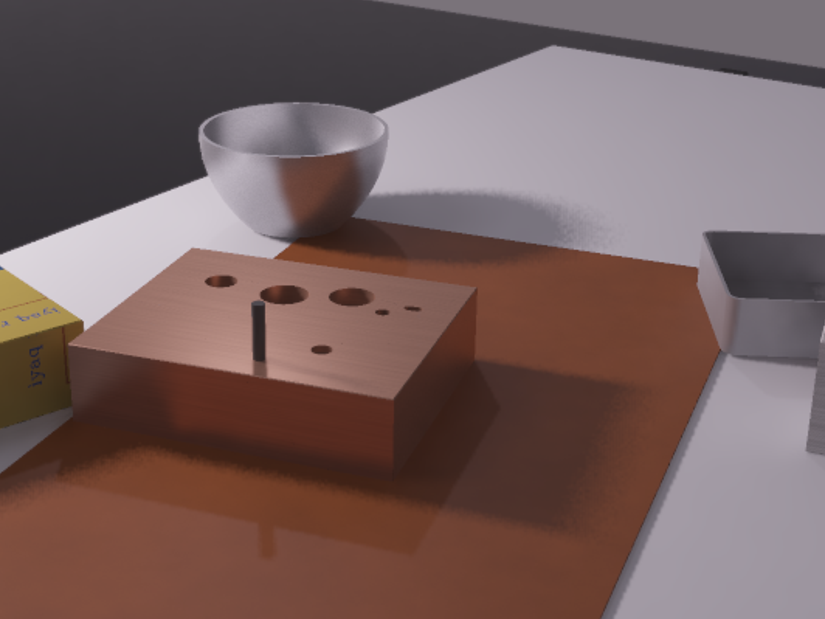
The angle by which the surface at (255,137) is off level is 76 degrees.
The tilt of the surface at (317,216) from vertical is 33 degrees.
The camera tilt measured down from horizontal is 24 degrees.
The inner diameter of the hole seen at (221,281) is 18 millimeters.
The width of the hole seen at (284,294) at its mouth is 27 millimeters.
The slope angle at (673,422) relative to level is 0 degrees.
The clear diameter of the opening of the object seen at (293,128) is 125 millimeters.
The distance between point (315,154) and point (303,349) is 364 millimeters.
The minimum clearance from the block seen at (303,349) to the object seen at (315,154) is 112 millimeters.
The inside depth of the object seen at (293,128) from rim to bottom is 63 millimeters.
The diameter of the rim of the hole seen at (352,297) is 25 millimeters.
